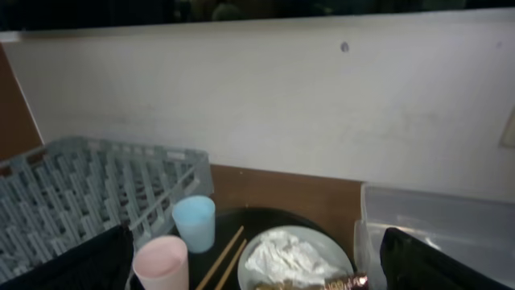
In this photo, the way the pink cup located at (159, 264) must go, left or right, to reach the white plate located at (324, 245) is right.
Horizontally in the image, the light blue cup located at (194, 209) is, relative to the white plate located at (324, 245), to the left.
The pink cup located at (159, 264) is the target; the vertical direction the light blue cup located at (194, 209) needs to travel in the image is down.
